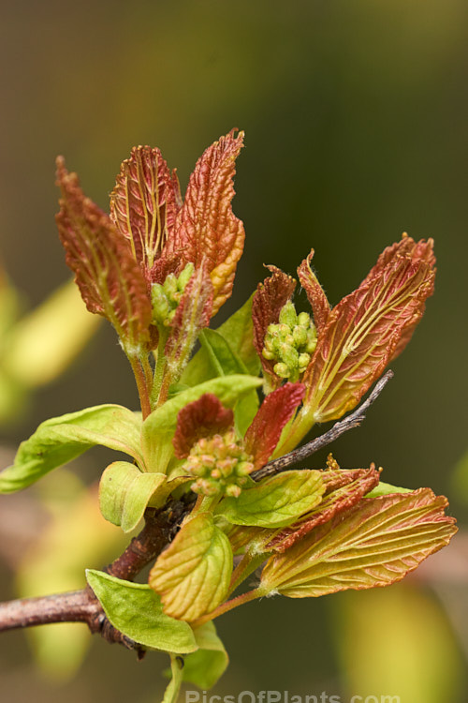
In this image, the depth of the green leaf at column 363, row 546 is roughly 5.3 inches.
A straight line from the green leaf at column 363, row 546 to the flower bud cluster at column 290, row 343 would be 1.2 inches long.
The point at column 387, row 525 appears at a camera distance of 5.3 inches.
The estimated depth of the flower bud cluster at column 290, row 343 from the camera is 5.3 inches.
The reddish-bronze leaf at column 103, row 264 appears at a camera distance of 4.9 inches.
